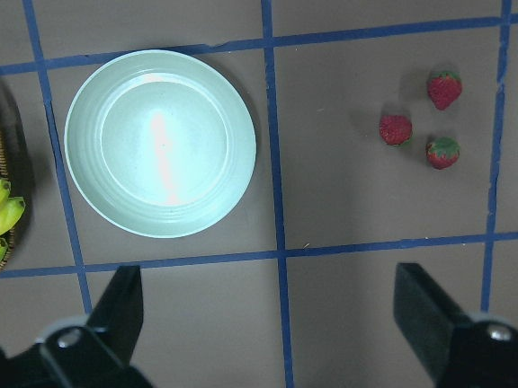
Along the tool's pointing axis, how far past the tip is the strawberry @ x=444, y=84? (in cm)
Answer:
about 28 cm
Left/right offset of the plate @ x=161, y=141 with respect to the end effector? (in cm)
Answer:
left: 10 cm
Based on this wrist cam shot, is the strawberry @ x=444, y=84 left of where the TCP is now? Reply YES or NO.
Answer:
NO
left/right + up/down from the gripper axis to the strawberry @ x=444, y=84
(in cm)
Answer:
right: 18 cm, up: 7 cm
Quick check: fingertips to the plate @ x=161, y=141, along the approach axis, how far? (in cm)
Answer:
about 30 cm
